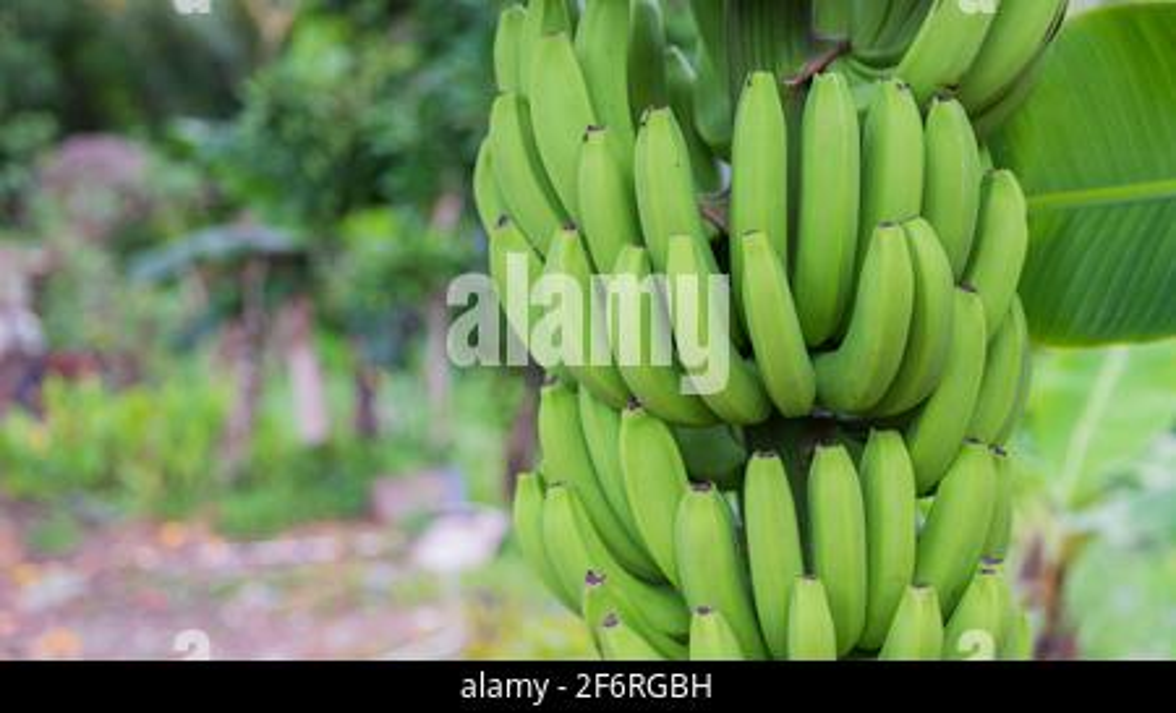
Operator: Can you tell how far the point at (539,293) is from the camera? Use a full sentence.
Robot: The depth of the point at (539,293) is 111.7 centimeters.
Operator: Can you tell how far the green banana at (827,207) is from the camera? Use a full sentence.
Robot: The depth of the green banana at (827,207) is 106.5 centimeters.
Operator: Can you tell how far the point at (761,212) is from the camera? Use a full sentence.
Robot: The depth of the point at (761,212) is 107.0 centimeters.
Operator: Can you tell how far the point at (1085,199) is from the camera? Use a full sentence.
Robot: The depth of the point at (1085,199) is 131.5 centimeters.
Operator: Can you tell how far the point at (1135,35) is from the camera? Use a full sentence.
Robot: The depth of the point at (1135,35) is 129.7 centimeters.
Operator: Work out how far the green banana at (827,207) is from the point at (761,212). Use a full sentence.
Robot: The actual distance between the green banana at (827,207) and the point at (761,212) is close to 3.6 centimeters.
